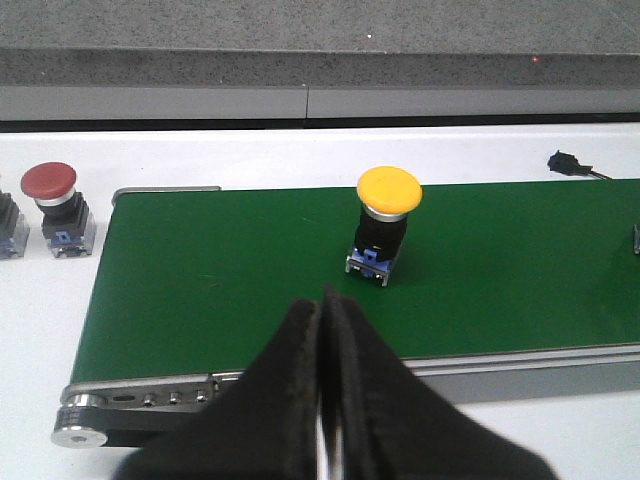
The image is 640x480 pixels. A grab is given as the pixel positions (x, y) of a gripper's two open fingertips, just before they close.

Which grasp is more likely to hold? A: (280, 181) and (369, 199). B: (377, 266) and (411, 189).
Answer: B

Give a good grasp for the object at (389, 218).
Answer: [[335, 209], [429, 231]]

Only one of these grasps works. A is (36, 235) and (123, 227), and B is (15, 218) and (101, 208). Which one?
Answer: B

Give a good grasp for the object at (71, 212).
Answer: [[20, 209], [100, 203]]

